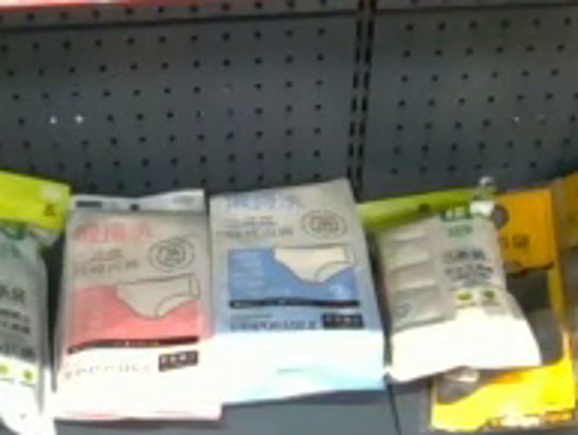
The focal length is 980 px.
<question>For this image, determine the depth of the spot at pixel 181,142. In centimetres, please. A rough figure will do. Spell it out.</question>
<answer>eighty-two centimetres</answer>
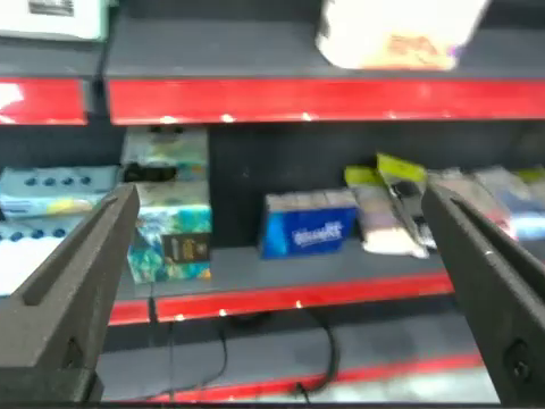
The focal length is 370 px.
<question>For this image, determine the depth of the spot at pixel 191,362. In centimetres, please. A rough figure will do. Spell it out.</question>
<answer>ninety-one centimetres</answer>
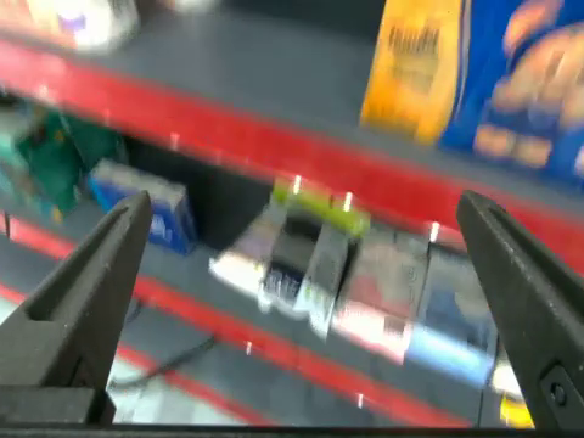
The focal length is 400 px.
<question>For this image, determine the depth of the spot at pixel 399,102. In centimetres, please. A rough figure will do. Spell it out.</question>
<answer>twenty-six centimetres</answer>
